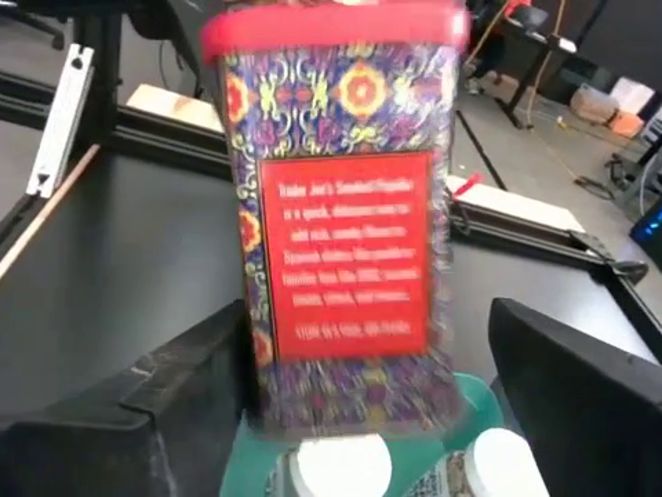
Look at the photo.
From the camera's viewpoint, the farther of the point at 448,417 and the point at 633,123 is the point at 633,123.
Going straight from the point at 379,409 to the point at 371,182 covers 39 millimetres.
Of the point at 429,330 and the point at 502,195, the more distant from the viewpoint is the point at 502,195.
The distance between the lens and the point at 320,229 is 74 millimetres.
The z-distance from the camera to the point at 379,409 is 78 millimetres.
